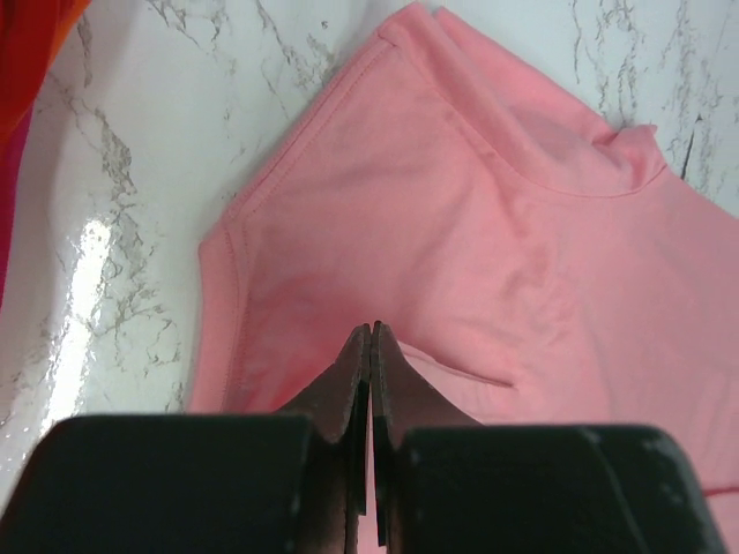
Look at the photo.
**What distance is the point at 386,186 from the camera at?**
228 mm

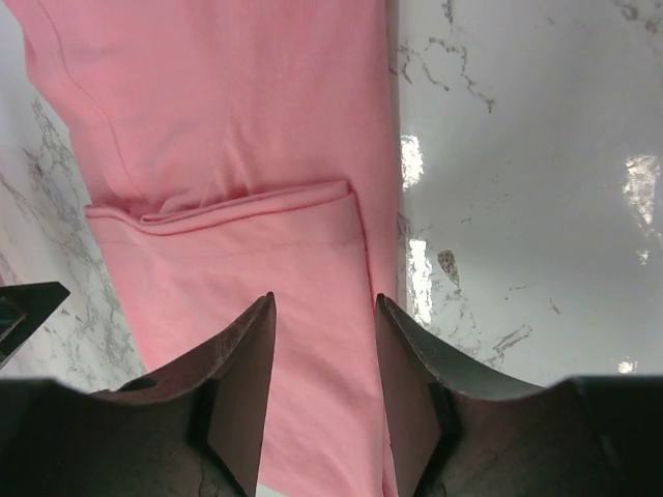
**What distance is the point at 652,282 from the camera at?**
131 mm

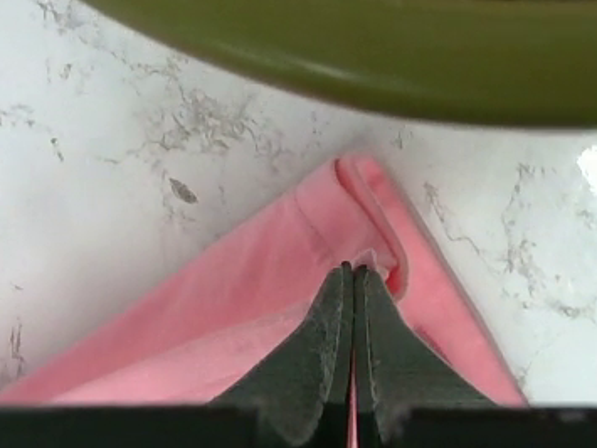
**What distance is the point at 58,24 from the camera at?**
252 mm

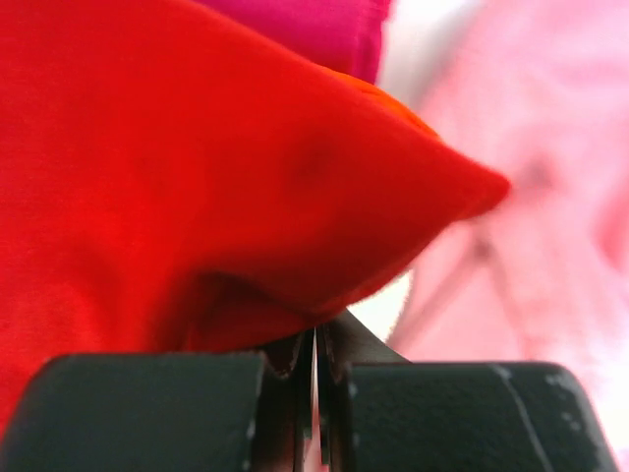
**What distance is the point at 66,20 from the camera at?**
106 mm

